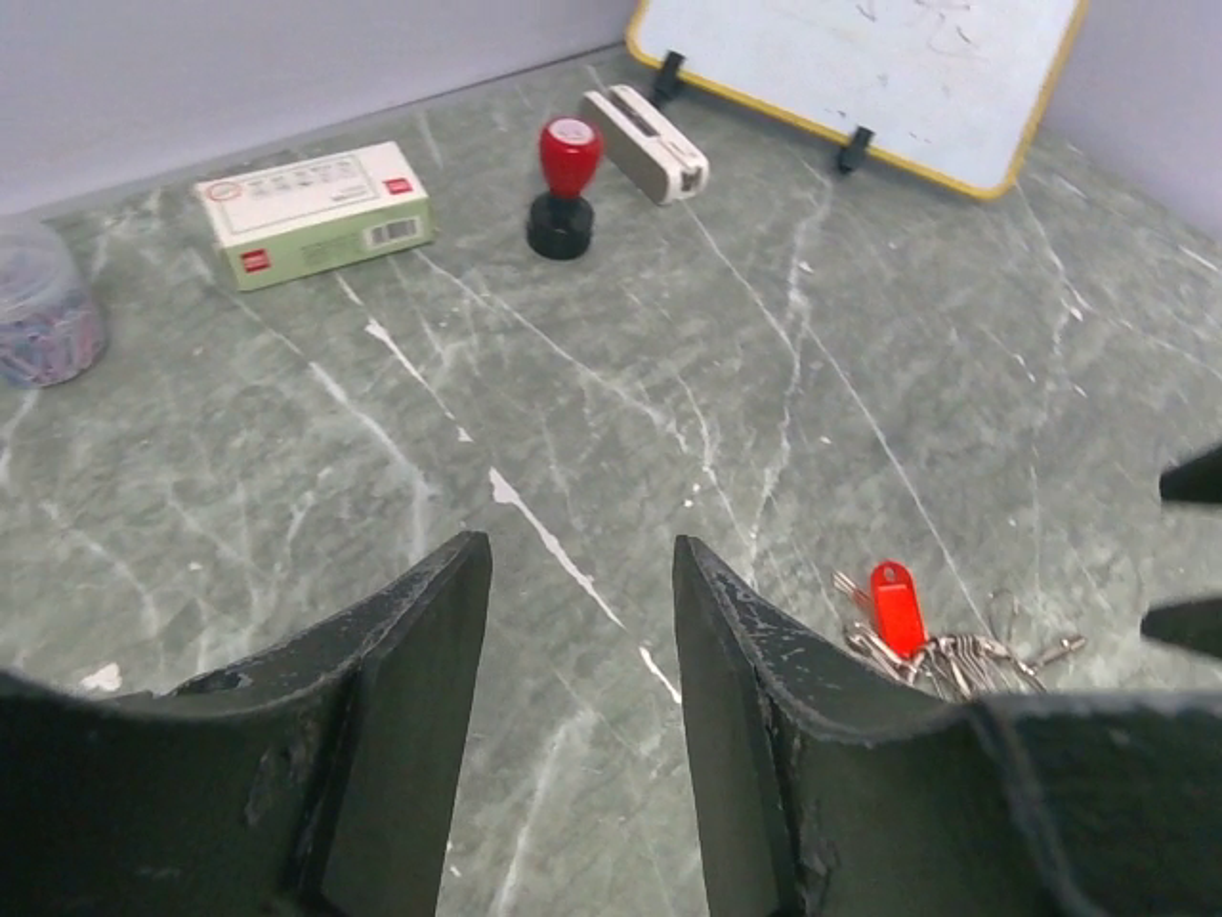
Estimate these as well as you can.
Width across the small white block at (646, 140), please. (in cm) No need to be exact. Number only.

5

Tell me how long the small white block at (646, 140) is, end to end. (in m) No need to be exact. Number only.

0.10

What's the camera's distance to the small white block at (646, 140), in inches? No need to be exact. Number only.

19

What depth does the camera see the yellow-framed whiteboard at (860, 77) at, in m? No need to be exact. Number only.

0.54

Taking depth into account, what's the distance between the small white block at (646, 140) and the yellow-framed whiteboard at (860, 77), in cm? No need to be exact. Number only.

18

